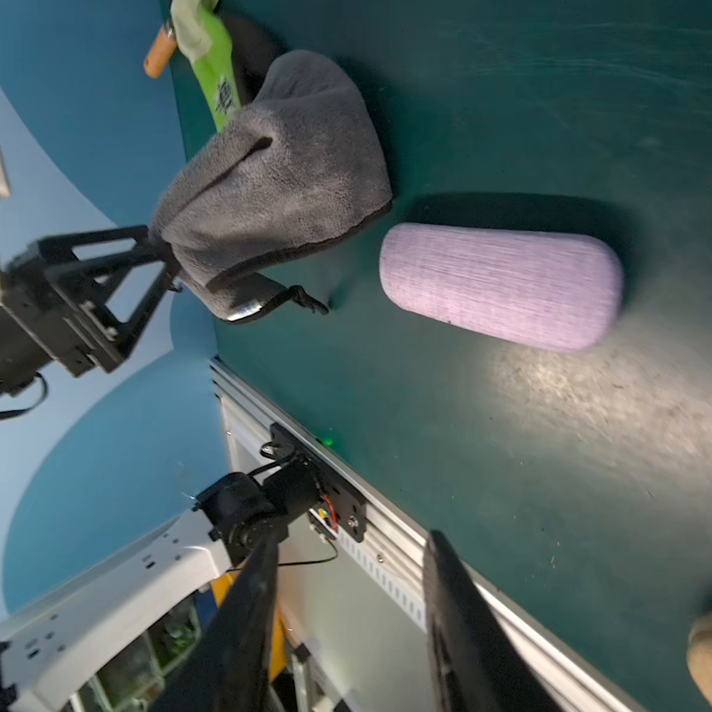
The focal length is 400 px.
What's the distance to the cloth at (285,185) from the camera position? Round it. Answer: 26 cm from the camera.
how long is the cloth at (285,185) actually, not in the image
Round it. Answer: Approximately 17 cm.
